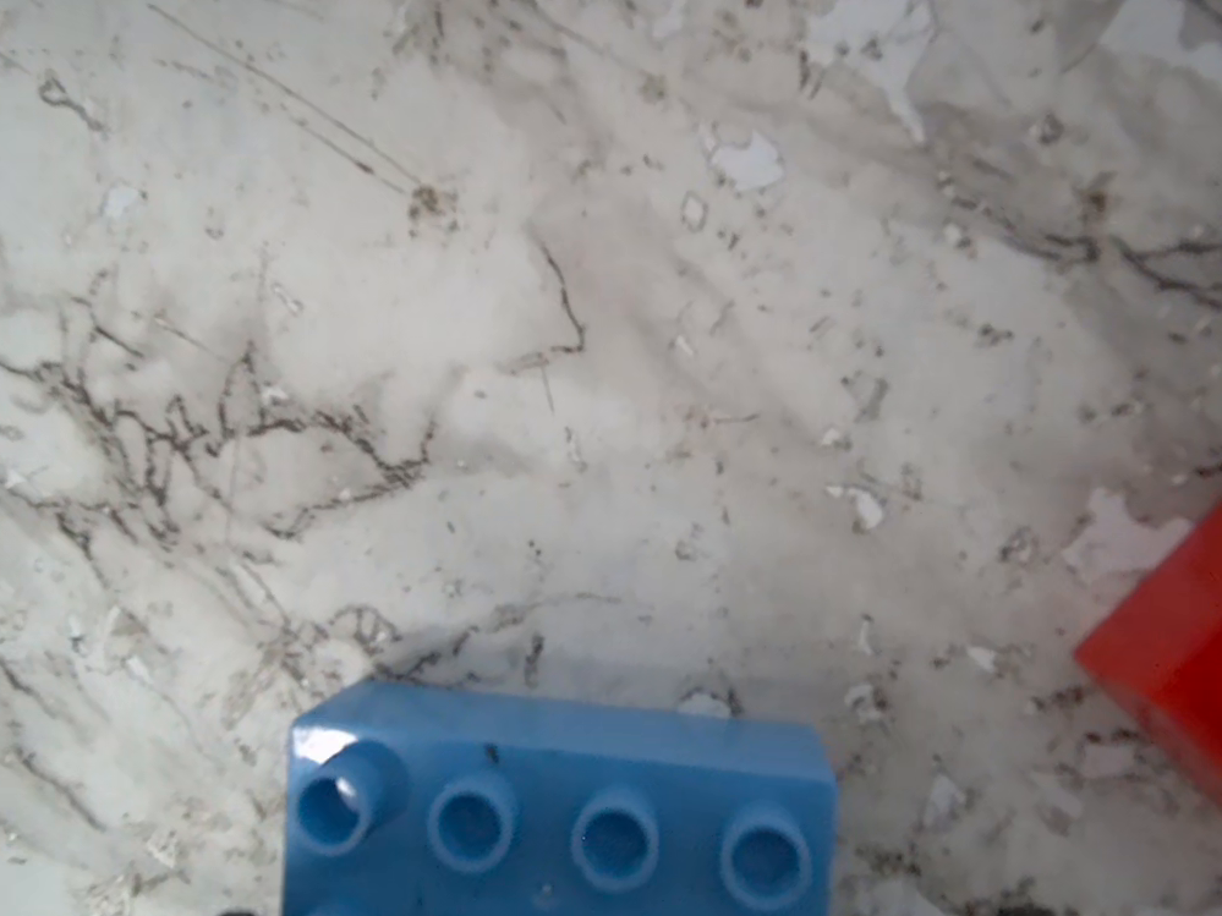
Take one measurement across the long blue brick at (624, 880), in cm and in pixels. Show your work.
True size ≈ 6.0 cm
Edges: (286, 844), (829, 903)
Size in pixels = √((829 − 286)² + (903 − 844)²) = 546 px
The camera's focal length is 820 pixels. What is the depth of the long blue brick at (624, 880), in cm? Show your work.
Depth = focal length × true size / size in pixels = 820 × 6.0 / 546 = 9.0 cm
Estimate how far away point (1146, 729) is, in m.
0.102
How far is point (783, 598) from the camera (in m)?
0.109
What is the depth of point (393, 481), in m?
0.114
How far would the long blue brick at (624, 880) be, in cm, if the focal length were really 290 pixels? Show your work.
Depth = focal length × true size / size in pixels = 290 × 6.0 / 546 = 3.2 cm
